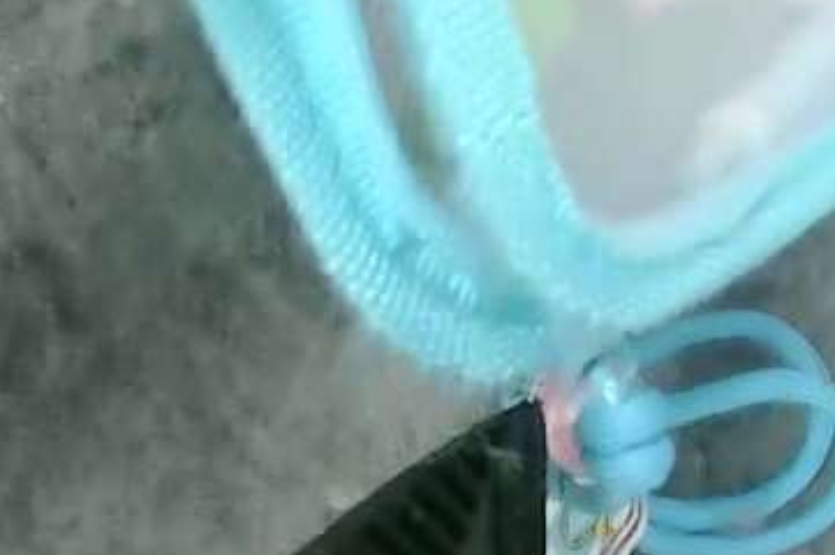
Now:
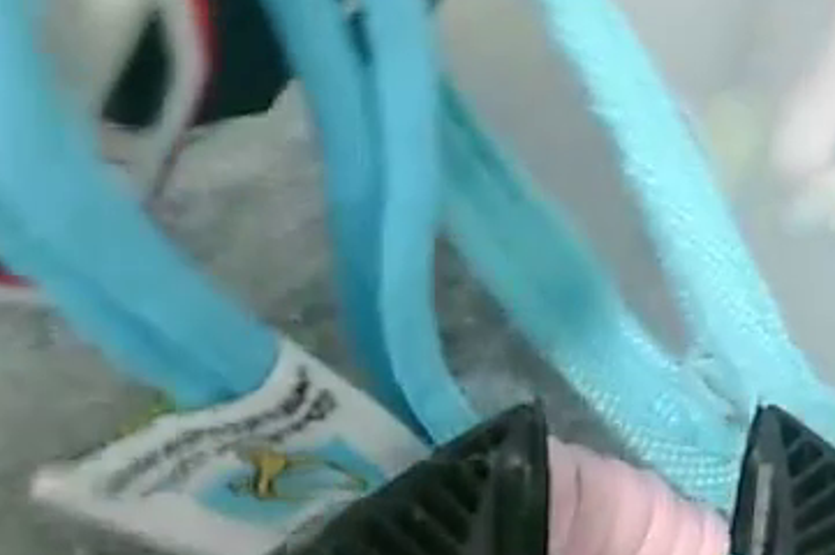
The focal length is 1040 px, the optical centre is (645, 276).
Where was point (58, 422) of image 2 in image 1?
out of view
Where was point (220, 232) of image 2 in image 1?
out of view
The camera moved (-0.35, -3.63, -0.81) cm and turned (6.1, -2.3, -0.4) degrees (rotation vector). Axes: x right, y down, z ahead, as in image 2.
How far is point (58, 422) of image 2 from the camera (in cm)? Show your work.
Match in image 1: out of view, so can't triangulate
Depth by eye ≈ 20.5 cm
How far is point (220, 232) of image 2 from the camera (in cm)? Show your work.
Match in image 1: out of view, so can't triangulate
Depth by eye ≈ 22.1 cm
